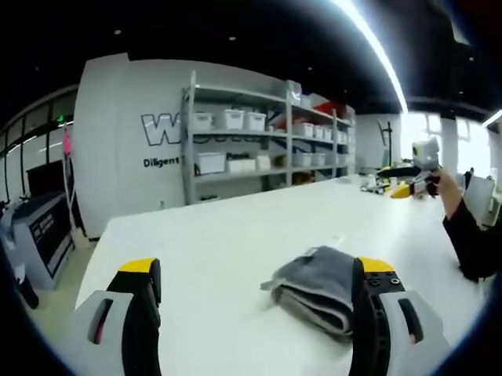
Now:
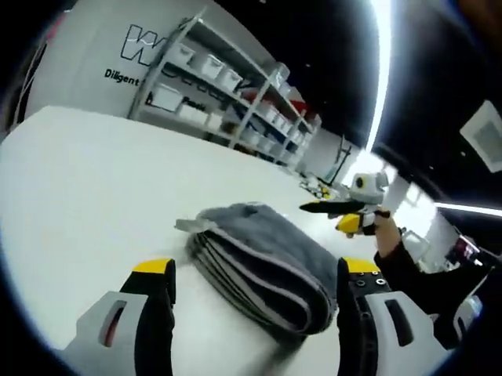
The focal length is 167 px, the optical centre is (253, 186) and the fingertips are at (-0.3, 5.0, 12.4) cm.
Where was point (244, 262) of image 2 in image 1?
[306, 297]
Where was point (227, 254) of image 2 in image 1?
[295, 295]
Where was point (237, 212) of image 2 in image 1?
[299, 263]
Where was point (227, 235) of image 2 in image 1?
[292, 284]
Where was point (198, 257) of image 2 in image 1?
[280, 301]
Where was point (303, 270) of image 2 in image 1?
[341, 294]
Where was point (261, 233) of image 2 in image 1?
[316, 273]
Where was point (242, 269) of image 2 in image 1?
[305, 302]
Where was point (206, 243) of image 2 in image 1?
[282, 291]
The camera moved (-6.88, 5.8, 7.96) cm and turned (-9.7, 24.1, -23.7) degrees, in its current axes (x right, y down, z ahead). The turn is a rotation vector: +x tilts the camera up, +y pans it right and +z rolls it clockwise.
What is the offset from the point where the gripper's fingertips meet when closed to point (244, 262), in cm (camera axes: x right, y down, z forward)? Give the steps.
Same point in image 1: (306, 297)
Lens distortion: large, but it mostly cancels out here
With the camera's turn undone = (306, 297) rotated by (9.7, -24.1, 23.7) degrees = (195, 258)
Shift in x = 195 − 244 = -49 px
Pixels from centre = 195 − 253 = -58 px
Depth = (focal length × move right − pixels from centre × move ahead) ÷ shift = (167 × (-6.88) − (-58) × 7.96) ÷ (-49) = (-1148.96 − (-461.68)) ÷ (-49) = -687.28 ÷ (-49) = 14.0 cm
Right of the camera ≈ -0.8 cm
Down from the camera ≈ 6.9 cm
Offset = (right, down, depth) − fingertips = (-0.8, 6.9, 14.0) − (-0.3, 5.0, 12.4) = (-0.5, 1.9, 1.6) cm
Is that point where the fingertips would close? no
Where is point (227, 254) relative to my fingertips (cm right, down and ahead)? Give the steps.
Same point in image 1: (295, 295)
Lens distortion: large, but it mostly cancels out here
With the camera's turn undone = (295, 295) rotated by (9.7, -24.1, 23.7) degrees = (185, 255)
Shift in x = 185 − 227 = -42 px
Pixels from centre = 185 − 253 = -68 px
Depth = (focal length × move right − pixels from centre × move ahead) ÷ shift = (167 × (-6.88) − (-68) × 7.96) ÷ (-42) = (-1148.96 − (-541.28)) ÷ (-42) = -607.68 ÷ (-42) = 14.5 cm
Right of the camera ≈ -2.4 cm
Down from the camera ≈ 6.3 cm
Offset = (right, down, depth) − fingertips = (-2.4, 6.3, 14.5) − (-0.3, 5.0, 12.4) = (-2.1, 1.3, 2.1) cm
Is that point where the fingertips would close? no
